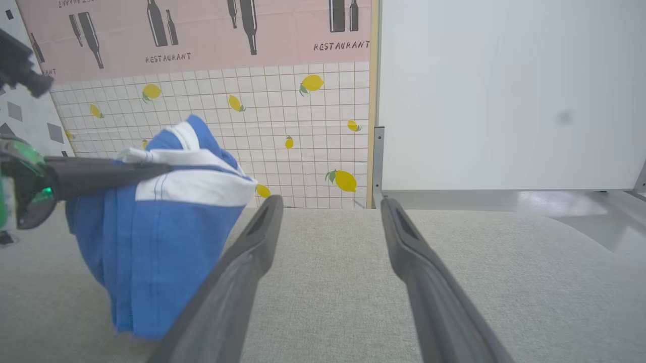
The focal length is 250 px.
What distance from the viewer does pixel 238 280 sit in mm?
72

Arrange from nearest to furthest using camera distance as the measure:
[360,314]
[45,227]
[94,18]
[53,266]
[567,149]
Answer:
1. [360,314]
2. [53,266]
3. [45,227]
4. [94,18]
5. [567,149]

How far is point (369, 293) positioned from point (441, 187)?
950 millimetres

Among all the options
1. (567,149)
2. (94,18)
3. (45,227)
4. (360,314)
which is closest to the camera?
(360,314)

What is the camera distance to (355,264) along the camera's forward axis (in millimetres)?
308

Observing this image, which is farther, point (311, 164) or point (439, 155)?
point (439, 155)

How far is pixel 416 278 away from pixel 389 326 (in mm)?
191

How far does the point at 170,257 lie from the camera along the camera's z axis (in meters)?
0.199

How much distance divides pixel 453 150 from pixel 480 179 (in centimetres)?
18.2

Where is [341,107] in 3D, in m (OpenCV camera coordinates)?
(0.063, -0.244, 0.838)

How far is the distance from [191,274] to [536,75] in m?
1.186

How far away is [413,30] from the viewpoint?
859mm

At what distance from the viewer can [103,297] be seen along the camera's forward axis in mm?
277

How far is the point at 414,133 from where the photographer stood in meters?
1.007

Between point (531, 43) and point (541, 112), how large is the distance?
0.836 feet

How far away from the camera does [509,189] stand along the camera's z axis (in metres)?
1.056

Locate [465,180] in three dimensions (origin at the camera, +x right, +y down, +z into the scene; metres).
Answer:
(0.606, 0.000, 1.060)

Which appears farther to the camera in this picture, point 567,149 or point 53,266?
point 567,149

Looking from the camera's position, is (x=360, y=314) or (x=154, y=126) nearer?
(x=360, y=314)

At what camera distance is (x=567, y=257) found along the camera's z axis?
313 millimetres

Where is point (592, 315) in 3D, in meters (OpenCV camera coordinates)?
(0.266, 0.135, 0.232)

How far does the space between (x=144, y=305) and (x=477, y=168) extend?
45.66 inches

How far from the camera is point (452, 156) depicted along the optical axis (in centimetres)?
102.6
